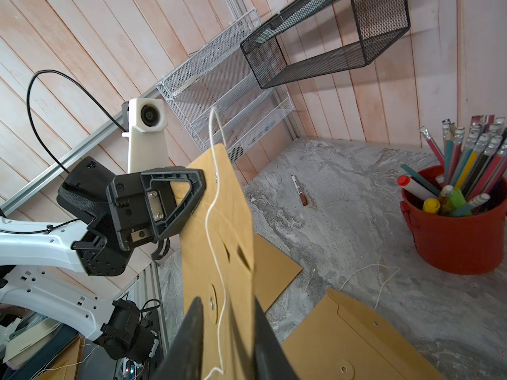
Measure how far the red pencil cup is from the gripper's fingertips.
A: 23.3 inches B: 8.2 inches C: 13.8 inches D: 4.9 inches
C: 13.8 inches
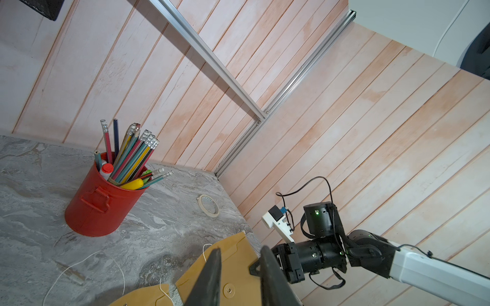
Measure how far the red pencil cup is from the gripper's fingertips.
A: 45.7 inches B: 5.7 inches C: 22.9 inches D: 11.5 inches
D: 11.5 inches
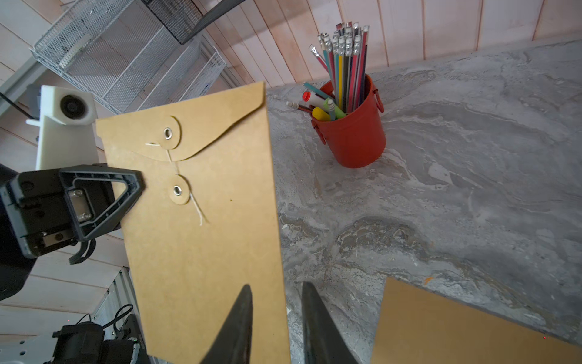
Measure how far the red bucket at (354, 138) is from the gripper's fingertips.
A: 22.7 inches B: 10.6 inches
B: 10.6 inches
